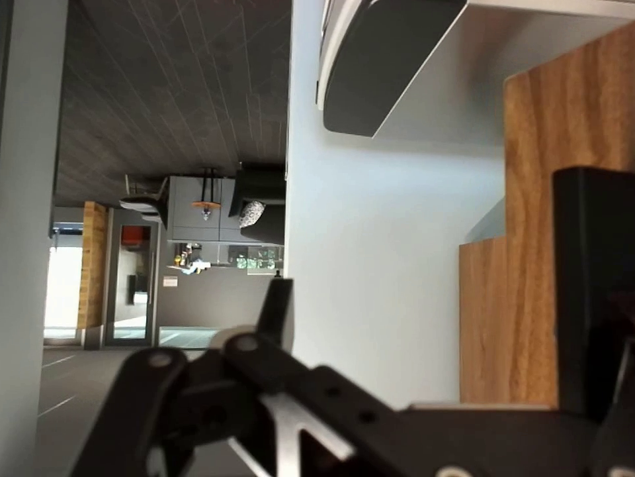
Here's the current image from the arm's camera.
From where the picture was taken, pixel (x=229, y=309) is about 7.092 m away.
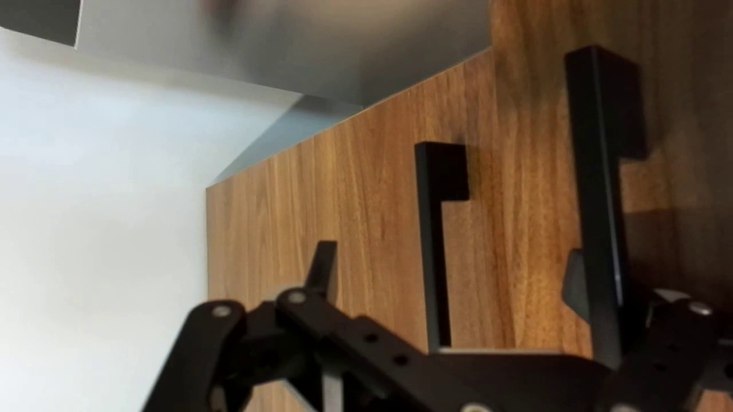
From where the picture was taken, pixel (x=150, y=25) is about 0.480 m away.
